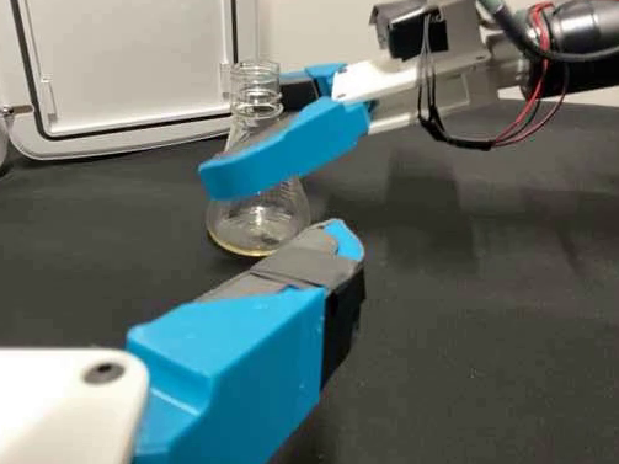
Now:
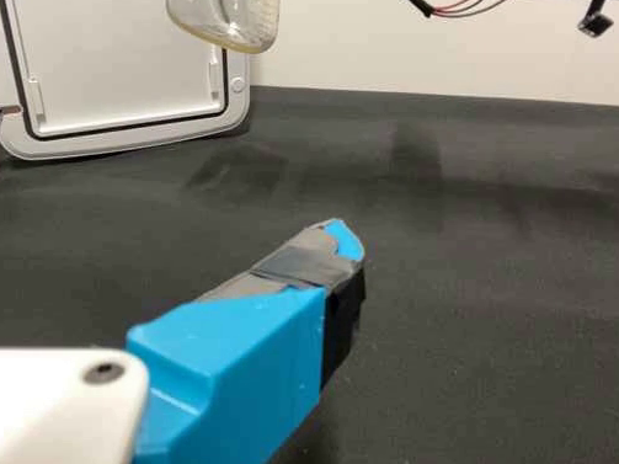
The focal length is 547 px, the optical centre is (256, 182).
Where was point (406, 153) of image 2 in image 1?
[419, 154]
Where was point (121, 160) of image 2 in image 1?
[131, 161]
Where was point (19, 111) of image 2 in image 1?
[30, 111]
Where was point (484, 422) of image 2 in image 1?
[502, 429]
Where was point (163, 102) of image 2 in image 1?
[173, 103]
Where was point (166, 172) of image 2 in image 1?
[177, 173]
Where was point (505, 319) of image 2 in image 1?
[523, 323]
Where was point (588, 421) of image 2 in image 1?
[611, 429]
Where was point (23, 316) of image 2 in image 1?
[33, 316]
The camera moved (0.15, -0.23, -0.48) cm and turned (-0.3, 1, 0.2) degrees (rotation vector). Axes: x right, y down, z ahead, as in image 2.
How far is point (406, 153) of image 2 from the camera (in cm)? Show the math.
Same point in image 1: (419, 154)
Lens distortion: small
With the camera's turn undone = (419, 154) rotated by (0.3, -1, -0.2) degrees = (409, 151)
Parallax in x = 409 − 406 = 3 px, too small to triangulate
Estimated depth ≈ 56.9 cm
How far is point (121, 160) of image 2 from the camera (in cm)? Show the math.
Same point in image 1: (131, 161)
Lens distortion: small
With the camera's turn undone = (131, 161) rotated by (0.3, -1, -0.2) degrees = (121, 158)
Parallax in y = 158 − 160 = -2 px, too small to triangulate
Estimated depth ≈ 56.3 cm
